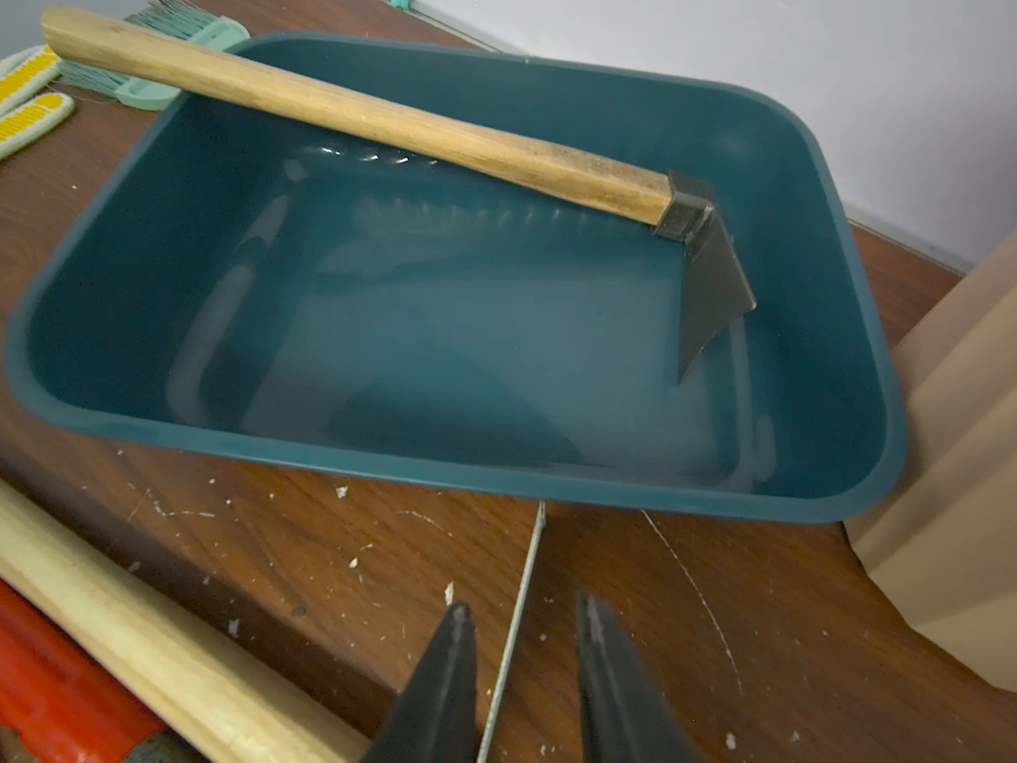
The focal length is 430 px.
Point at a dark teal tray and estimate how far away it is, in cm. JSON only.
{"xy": [305, 297], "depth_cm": 26.9}
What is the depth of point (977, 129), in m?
0.275
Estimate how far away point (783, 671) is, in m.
0.186
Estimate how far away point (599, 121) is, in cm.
28.4
